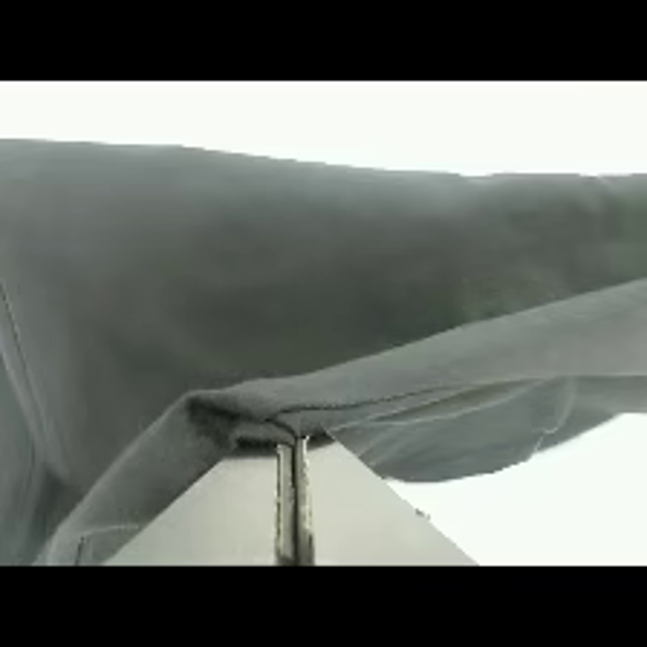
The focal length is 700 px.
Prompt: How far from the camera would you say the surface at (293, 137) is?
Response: Around 31.1 centimetres

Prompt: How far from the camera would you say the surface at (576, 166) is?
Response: Around 40.2 centimetres

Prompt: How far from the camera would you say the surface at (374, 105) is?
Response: Around 33.0 centimetres

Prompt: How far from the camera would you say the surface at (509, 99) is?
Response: Around 37.1 centimetres

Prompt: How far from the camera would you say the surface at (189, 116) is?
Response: Around 28.6 centimetres

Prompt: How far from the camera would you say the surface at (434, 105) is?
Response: Around 34.7 centimetres

